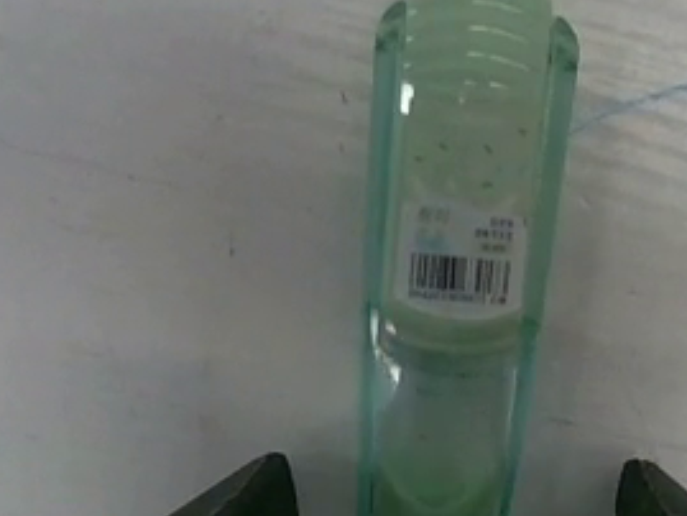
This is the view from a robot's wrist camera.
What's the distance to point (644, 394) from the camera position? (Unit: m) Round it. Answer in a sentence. The distance between the camera and point (644, 394) comes out to 0.14 metres.
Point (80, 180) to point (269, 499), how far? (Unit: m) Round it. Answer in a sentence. The direct distance between point (80, 180) and point (269, 499) works out to 0.05 metres.
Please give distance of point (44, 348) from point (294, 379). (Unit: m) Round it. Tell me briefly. The distance of point (44, 348) from point (294, 379) is about 0.04 metres.
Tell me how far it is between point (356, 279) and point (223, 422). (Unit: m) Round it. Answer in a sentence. Measured in 3D, the distance from point (356, 279) to point (223, 422) is 0.03 metres.
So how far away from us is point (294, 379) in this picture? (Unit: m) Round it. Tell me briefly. The distance from the camera to point (294, 379) is 0.15 metres.
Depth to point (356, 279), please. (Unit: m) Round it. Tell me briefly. The scene depth at point (356, 279) is 0.15 metres.
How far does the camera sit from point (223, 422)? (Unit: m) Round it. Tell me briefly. Point (223, 422) has a depth from the camera of 0.15 metres.
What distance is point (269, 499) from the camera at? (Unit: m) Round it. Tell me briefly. The distance between the lens and point (269, 499) is 0.14 metres.
